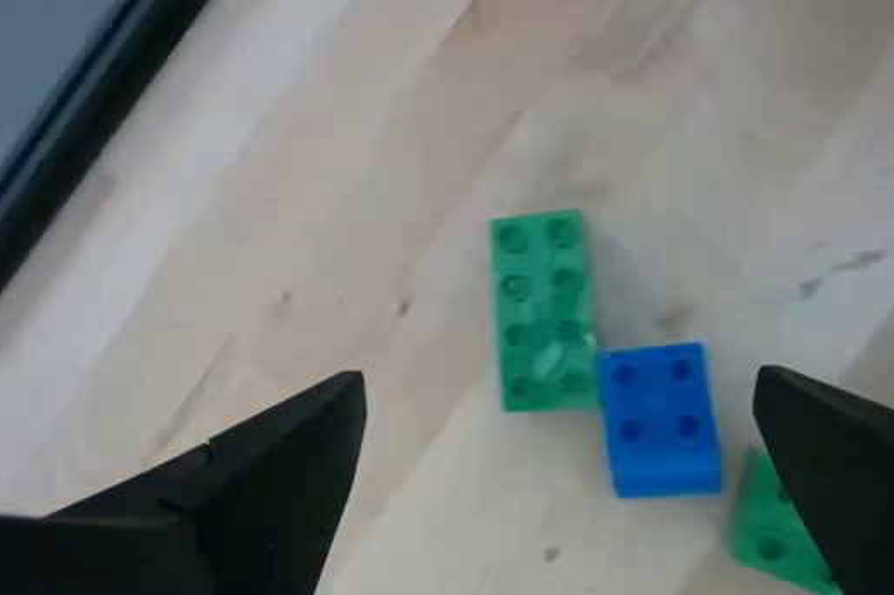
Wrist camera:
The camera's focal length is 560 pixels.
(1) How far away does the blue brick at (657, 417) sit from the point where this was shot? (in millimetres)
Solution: 162 millimetres
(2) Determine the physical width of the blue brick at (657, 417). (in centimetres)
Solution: 3.1 centimetres
